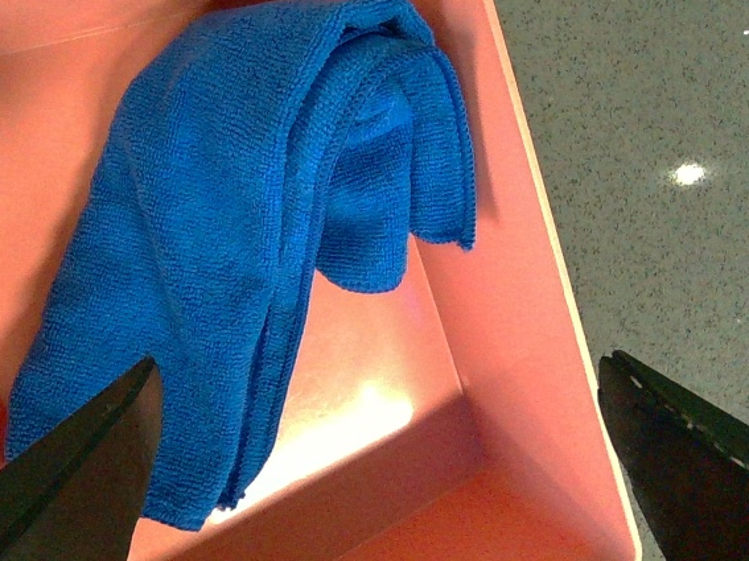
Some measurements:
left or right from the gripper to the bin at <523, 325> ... right
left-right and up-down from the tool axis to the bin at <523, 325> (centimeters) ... right 8, then down 7
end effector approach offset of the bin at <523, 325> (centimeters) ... 11
